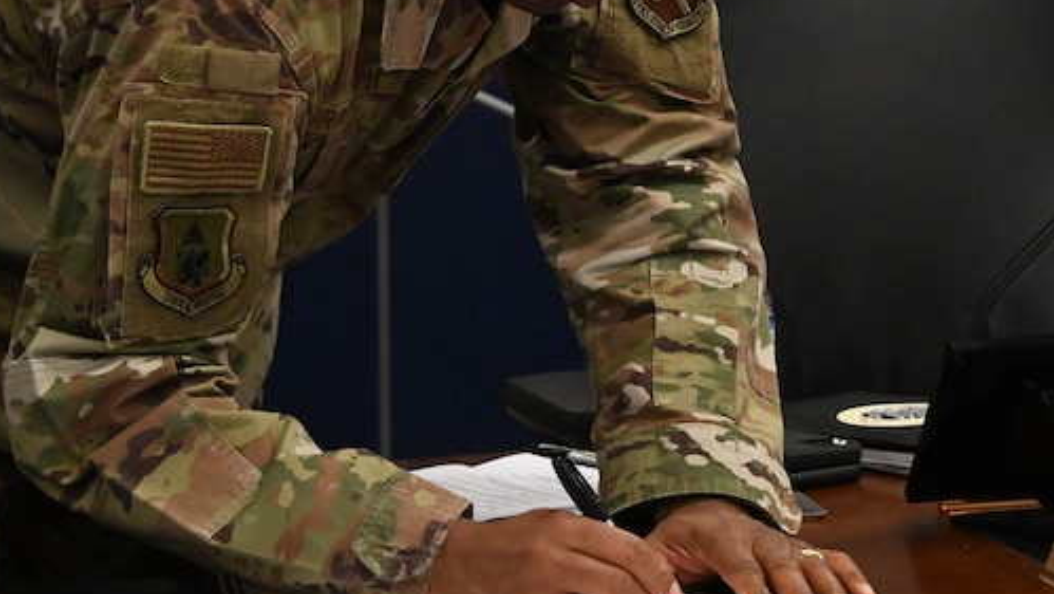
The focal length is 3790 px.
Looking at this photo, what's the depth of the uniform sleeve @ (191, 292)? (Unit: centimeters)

232.6 cm.

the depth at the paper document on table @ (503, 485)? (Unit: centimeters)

275.0 cm.

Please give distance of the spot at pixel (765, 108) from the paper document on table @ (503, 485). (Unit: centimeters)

90.0 cm.

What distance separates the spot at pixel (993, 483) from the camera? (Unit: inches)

101.6 in.

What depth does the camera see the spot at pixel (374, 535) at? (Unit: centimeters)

230.5 cm.

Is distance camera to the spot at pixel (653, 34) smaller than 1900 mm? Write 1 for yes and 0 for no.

0

